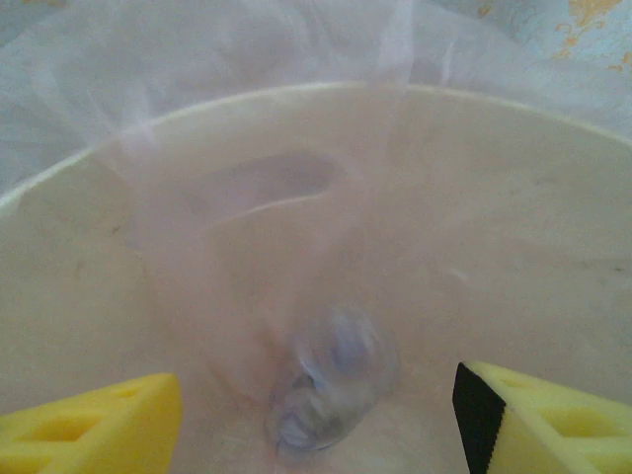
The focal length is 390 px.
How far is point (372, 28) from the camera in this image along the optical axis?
0.22 meters

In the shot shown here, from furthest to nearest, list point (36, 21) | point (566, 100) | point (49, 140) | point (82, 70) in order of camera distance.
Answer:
1. point (566, 100)
2. point (49, 140)
3. point (82, 70)
4. point (36, 21)

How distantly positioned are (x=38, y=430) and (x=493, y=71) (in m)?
0.29

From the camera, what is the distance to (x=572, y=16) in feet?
0.77

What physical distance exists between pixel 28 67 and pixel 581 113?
38.1 cm

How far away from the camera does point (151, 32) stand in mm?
202

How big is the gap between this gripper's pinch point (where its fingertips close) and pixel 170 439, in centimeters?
3.6

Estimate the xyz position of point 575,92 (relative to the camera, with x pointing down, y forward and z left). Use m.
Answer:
(-0.109, 0.288, -0.198)

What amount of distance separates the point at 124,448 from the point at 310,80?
217 millimetres

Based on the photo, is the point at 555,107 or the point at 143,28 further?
the point at 555,107

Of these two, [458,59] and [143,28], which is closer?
[143,28]

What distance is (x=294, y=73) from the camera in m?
0.23

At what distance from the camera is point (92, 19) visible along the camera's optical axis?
192 mm

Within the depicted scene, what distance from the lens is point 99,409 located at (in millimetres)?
72

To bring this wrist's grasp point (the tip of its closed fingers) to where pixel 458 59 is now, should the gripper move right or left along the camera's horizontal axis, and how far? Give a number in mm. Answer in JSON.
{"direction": "right", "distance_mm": 94}

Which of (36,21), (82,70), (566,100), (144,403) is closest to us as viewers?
(144,403)

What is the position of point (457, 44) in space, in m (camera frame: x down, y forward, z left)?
(-0.120, 0.239, -0.091)

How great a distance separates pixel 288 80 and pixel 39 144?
160 millimetres

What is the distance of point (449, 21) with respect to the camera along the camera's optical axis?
0.23 metres

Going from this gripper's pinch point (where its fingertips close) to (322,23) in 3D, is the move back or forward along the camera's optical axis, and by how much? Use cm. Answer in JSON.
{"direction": "forward", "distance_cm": 12.0}

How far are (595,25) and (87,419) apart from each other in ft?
1.07

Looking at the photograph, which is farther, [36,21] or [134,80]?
[134,80]

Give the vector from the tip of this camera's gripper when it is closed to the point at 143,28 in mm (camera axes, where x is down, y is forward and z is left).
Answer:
(-144, 106, 88)

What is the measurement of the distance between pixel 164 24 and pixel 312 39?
0.262 ft

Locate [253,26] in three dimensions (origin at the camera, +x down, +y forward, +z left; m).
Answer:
(-0.115, 0.209, 0.031)

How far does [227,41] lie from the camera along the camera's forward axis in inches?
8.41

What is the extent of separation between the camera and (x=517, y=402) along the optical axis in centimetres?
6.9
